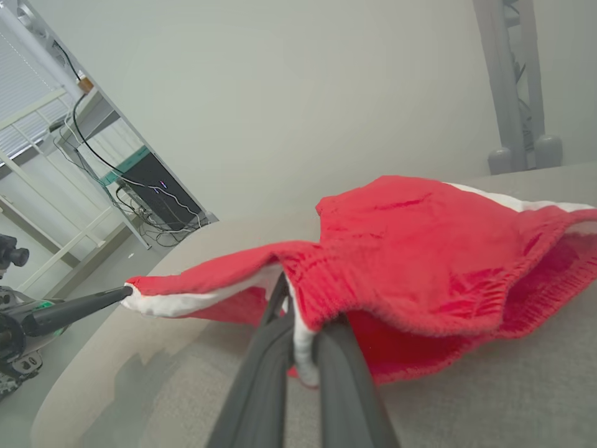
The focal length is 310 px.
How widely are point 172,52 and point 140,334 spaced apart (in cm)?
64.5

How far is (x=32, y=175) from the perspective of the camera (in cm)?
211.7

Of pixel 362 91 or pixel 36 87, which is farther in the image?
pixel 36 87

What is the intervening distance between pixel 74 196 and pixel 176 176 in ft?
5.72

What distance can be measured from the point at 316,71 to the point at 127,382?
603mm

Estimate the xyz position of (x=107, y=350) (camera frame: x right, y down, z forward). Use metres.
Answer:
(-0.292, 0.192, 0.447)

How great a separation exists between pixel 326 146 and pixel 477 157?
1.011 ft

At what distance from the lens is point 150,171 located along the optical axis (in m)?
1.69

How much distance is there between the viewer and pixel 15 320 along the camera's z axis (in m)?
0.25

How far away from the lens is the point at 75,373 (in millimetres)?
457

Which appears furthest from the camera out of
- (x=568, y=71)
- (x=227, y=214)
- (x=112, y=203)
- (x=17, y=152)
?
(x=17, y=152)

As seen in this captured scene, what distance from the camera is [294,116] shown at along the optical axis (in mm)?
701

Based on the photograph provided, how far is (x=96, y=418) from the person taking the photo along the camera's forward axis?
33.5 cm

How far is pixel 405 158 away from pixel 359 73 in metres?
0.19

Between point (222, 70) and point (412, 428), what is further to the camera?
point (222, 70)

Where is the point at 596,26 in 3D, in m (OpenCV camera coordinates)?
(0.392, -0.262, 0.395)

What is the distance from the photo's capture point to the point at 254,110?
0.74 meters

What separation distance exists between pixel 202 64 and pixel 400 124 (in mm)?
467

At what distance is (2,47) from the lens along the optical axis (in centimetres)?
207.3

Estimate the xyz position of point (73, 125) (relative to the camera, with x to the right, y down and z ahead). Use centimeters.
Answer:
(-90.9, -39.8, 124.6)

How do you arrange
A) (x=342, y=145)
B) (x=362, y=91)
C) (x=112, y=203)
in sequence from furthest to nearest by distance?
(x=112, y=203)
(x=342, y=145)
(x=362, y=91)

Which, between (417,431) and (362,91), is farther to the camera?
(362,91)

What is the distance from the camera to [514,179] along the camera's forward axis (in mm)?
302
